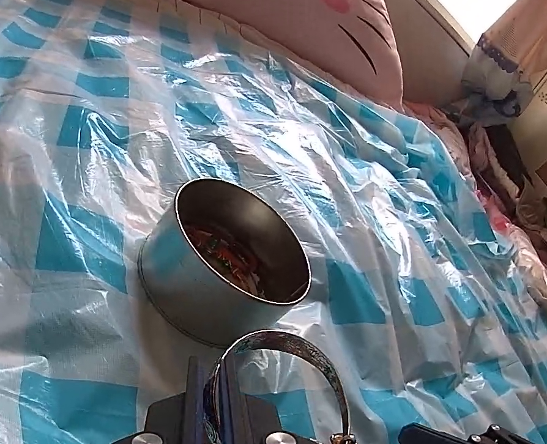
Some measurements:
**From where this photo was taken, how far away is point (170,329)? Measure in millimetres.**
Approximately 198 millimetres.

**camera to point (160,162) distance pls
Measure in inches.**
Approximately 11.4 inches.

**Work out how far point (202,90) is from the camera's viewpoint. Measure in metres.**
Approximately 0.459 metres.

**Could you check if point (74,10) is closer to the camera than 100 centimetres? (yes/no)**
Yes.

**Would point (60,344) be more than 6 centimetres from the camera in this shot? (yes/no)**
Yes.

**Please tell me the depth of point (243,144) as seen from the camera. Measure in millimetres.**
Approximately 376 millimetres.

